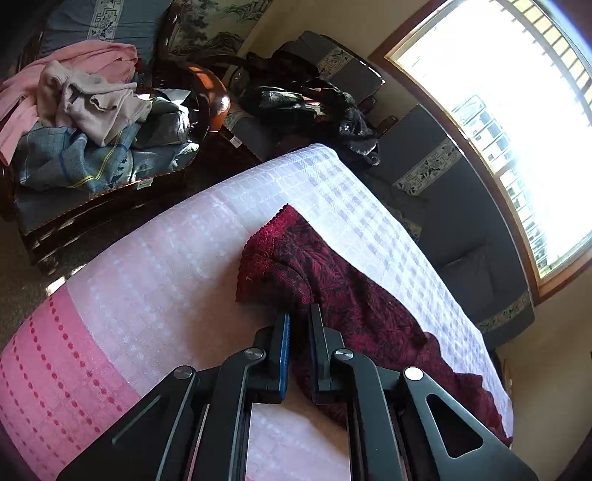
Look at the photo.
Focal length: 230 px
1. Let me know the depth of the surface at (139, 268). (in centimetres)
Close to 10.5 centimetres.
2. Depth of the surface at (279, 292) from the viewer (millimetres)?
It's 118 millimetres away.
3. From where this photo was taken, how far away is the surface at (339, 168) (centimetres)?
31.7 centimetres, roughly.
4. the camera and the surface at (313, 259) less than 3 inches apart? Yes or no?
No
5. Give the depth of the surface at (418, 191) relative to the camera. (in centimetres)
Somewhere near 97.5 centimetres.
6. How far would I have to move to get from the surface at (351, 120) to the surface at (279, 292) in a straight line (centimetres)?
Around 65.0 centimetres, point to point.
